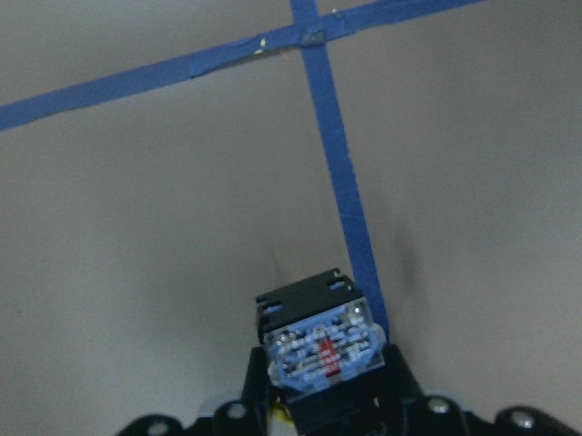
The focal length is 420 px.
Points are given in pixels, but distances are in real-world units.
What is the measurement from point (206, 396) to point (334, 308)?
0.09m

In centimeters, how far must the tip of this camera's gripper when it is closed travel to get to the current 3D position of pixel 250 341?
3.7

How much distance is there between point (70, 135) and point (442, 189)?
0.15 metres

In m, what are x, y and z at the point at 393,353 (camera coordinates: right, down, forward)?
(0.035, 0.047, 0.148)

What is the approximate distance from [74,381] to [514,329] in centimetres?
19.1

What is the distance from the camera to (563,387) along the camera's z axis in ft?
0.59

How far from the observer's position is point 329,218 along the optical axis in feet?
0.57

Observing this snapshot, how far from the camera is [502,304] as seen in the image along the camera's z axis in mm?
177

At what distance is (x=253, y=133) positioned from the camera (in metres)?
0.17

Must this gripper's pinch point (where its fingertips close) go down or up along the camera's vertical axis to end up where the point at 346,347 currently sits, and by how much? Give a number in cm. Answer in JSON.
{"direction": "up", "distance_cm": 1.9}

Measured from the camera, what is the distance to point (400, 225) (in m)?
0.17

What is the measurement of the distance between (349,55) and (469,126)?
2.20 inches

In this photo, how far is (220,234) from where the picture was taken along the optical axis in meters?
0.18

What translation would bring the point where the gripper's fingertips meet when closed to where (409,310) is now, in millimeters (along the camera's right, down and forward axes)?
(37, -19, 18)

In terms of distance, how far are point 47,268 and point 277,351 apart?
11.5 centimetres

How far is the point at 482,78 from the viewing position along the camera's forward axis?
0.550 ft

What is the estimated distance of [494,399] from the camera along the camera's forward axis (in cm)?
18.1

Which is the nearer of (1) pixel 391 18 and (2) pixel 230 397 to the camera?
(1) pixel 391 18

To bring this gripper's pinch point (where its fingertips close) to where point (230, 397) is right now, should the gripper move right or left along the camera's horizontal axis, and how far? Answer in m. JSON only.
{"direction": "left", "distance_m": 0.039}

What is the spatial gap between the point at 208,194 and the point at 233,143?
0.02 metres

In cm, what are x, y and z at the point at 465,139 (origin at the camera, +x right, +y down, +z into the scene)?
(7.0, -3.2, 17.0)

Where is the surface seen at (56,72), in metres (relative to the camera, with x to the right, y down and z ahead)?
(-0.096, -0.060, 0.172)

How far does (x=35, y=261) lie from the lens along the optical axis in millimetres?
180
